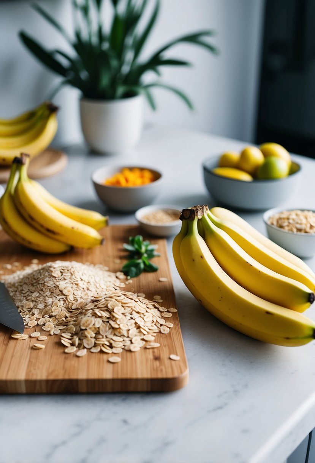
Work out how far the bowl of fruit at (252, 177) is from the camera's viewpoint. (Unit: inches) 53.5 inches
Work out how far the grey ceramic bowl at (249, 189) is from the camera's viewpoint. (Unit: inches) 51.4 inches
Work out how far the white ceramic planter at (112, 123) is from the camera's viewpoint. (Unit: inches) 64.1 inches
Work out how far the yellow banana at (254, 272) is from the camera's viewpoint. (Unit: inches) 40.0 inches
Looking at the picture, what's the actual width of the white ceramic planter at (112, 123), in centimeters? 14.5 centimeters
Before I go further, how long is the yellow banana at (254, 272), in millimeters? 202 millimeters
